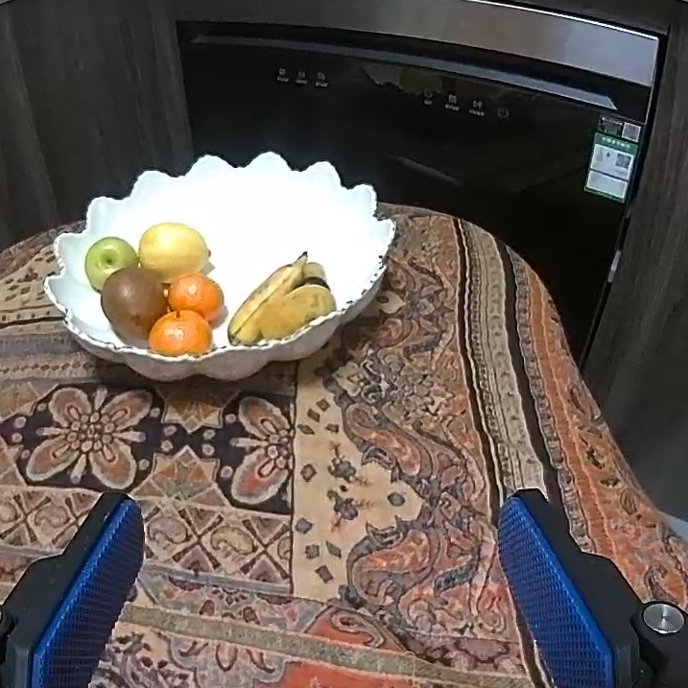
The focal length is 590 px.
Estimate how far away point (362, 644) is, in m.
0.274
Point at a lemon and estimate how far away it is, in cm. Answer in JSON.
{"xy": [175, 252], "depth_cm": 48.7}
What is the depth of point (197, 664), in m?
0.274
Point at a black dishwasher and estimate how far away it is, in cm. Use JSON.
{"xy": [527, 139], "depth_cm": 55.0}
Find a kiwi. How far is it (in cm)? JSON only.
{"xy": [131, 296], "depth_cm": 42.8}
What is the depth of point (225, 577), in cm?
31.6
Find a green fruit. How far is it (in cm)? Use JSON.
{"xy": [110, 252], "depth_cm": 47.5}
